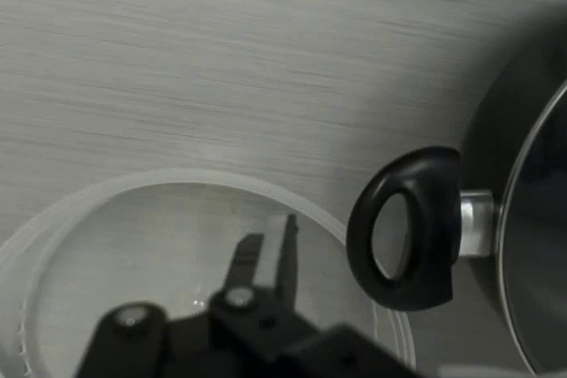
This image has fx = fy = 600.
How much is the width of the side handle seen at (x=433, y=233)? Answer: 0.052 m.
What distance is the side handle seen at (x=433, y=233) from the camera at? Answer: 0.271 m.
